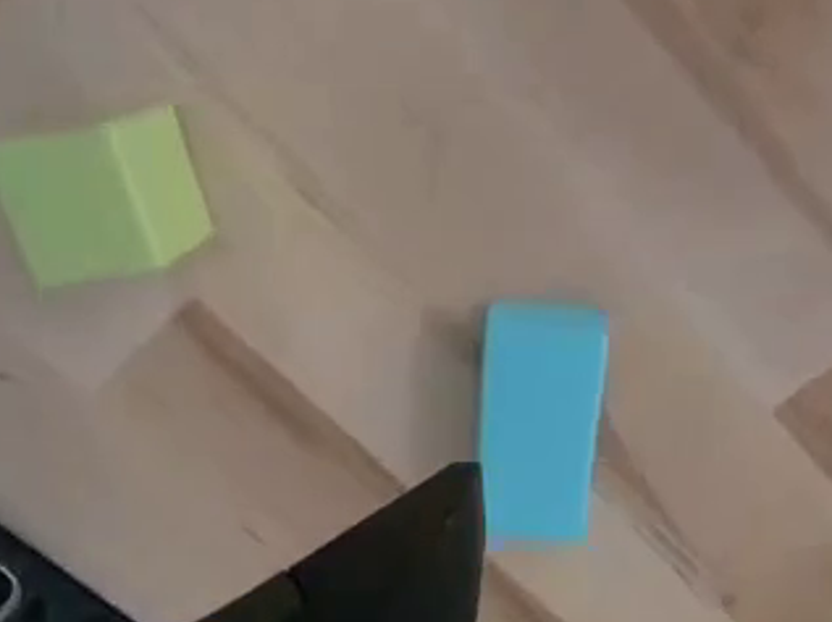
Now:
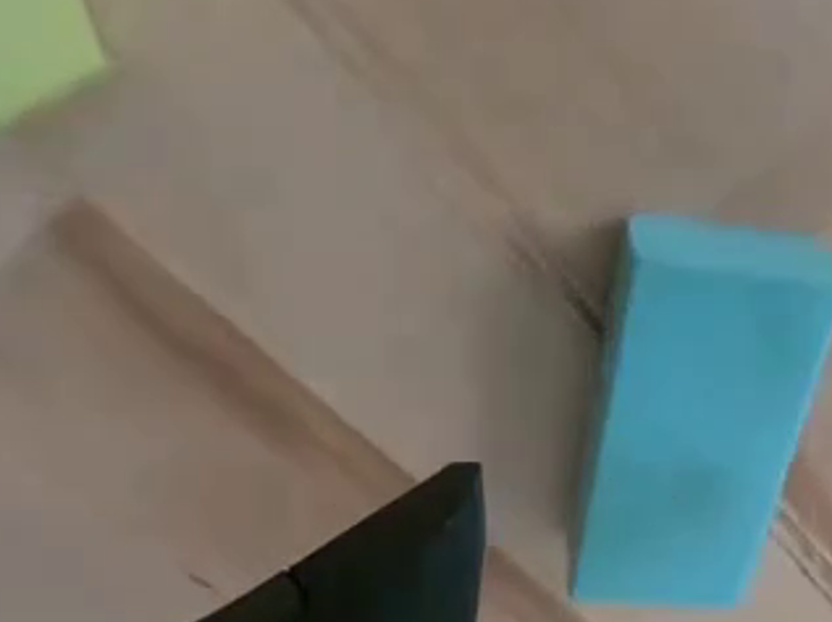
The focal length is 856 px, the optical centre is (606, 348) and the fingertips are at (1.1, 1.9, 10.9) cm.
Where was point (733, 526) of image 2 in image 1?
[562, 480]
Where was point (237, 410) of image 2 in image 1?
[276, 420]
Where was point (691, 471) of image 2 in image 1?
[537, 448]
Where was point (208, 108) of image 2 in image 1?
[263, 251]
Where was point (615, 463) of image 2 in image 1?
[490, 444]
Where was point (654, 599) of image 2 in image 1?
[522, 535]
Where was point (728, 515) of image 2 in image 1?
[557, 473]
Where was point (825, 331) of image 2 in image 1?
[597, 360]
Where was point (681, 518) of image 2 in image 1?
[528, 474]
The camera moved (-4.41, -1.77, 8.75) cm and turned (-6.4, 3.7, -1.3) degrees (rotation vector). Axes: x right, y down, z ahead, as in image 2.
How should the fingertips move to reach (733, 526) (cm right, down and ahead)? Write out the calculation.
In image 1: (562, 480)
Lens distortion: small
With the camera's turn undone = (562, 480) rotated by (6.4, -3.7, 1.3) degrees = (505, 382)
Disparity in x = 505 - 733 = -228 px
Pixels from centre = 505 - 606 = -101 px
Depth = (focal length × move right - pixels from centre × move ahead) / disparity = (856 × (-4.41) - (-101) × 8.75) / (-228) = (-3774.96 - (-883.75)) / (-228) = -2891.21 / (-228) = 12.7 cm
Right of the camera = (x - centre x) × depth / focal length = (733 - 606) × 12.7 / 856 = 1.9 cm
Down from the camera = (y - centre y) × depth / focal length = (526 - 348) × 12.7 / 856 = 2.6 cm
From the fingertips = (right, down, depth) - fingertips = (1.9, 2.6, 12.7) - (1.1, 1.9, 10.9) = (0.8, 0.7, 1.8) cm
Between the fingers? maybe
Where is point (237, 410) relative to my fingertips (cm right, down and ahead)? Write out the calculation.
In image 1: (276, 420)
Lens distortion: small
With the camera's turn undone = (276, 420) rotated by (6.4, -3.7, 1.3) degrees = (211, 317)
Disparity in y = 317 - 410 = -93 px
Pixels from centre = 317 - 348 = -31 px
Depth = (focal length × move down - pixels from centre × move ahead) / disparity = (856 × (-1.77) - (-31) × 8.75) / (-93) = (-1515.12 - (-271.25)) / (-93) = -1243.87 / (-93) = 13.4 cm
Right of the camera = (x - centre x) × depth / focal length = (237 - 606) × 13.4 / 856 = -5.8 cm
Down from the camera = (y - centre y) × depth / focal length = (410 - 348) × 13.4 / 856 = 1.0 cm
From the fingertips = (right, down, depth) - fingertips = (-5.8, 1.0, 13.4) - (1.1, 1.9, 10.9) = (-6.9, -0.9, 2.5) cm
Between the fingers? no
